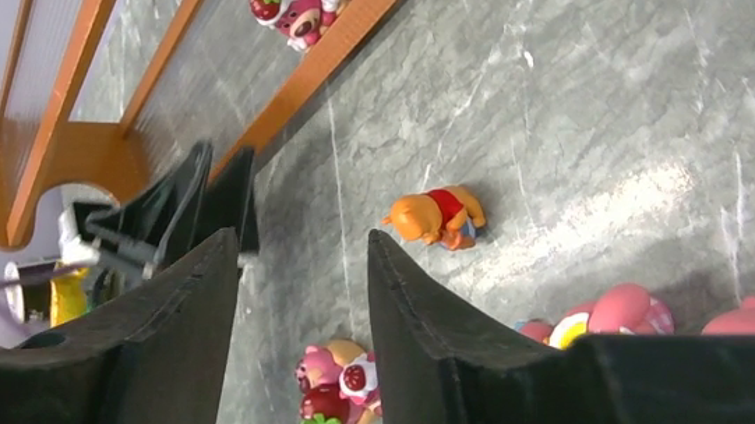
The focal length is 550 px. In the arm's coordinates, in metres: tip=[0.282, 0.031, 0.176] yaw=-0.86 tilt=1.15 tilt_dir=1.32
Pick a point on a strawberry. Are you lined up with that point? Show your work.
Strawberry: at (264, 0)
Spot straight below the gripper: (600, 209)
Error right in the image ~ -0.163 m
Error up in the image ~ 0.118 m
Image right, in the arm's axes = (cos(yaw), sin(yaw)) = (cos(-0.86), sin(-0.86)) = (0.652, -0.758)
Image up, in the arm's axes = (-sin(yaw), cos(yaw)) = (0.758, 0.652)
Move = error right * image right + error up * image up = -0.163 * (0.652, -0.758) + 0.118 * (0.758, 0.652) = (-0.017, 0.200) m
Target = tip + move = (0.282, 0.031) + (-0.017, 0.200) = (0.265, 0.231) m
Length of the move = sqrt((-0.017)**2 + 0.200**2) = 0.201 m
Lined up (within 0.02 m)? 0.201 >= 0.02, so no
